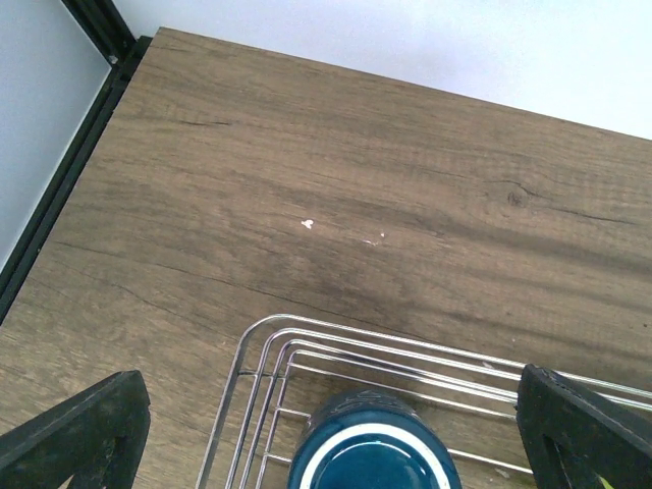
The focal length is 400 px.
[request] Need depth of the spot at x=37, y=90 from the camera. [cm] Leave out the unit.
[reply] 36.7
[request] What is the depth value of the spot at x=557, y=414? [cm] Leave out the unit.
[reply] 7.7
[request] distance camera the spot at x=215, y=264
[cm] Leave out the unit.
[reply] 33.0
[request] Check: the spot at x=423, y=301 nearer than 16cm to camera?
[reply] No
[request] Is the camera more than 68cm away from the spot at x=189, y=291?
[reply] No
